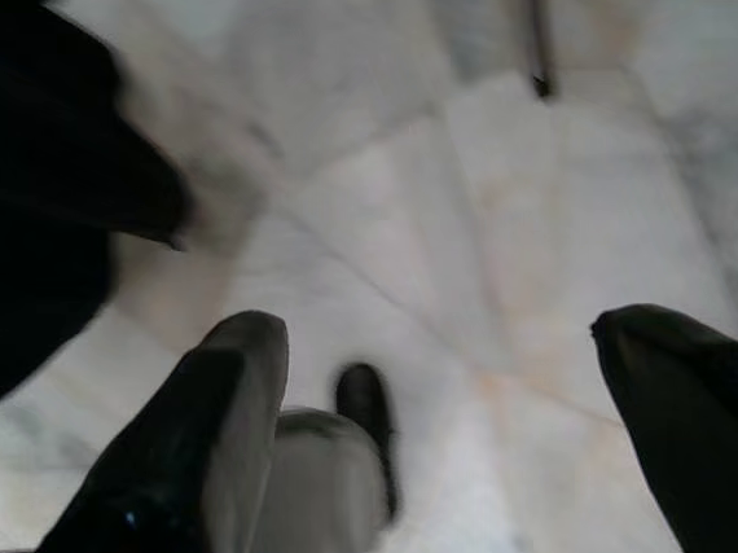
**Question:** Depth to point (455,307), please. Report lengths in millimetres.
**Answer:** 624 millimetres, roughly.

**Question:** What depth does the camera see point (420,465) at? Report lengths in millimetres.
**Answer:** Maybe 627 millimetres.

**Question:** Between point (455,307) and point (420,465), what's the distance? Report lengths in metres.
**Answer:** roughly 0.195 metres

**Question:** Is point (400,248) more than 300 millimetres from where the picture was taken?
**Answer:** yes

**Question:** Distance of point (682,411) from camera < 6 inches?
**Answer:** yes

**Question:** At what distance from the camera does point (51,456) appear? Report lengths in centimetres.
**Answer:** It's roughly 67.5 centimetres from the lens.

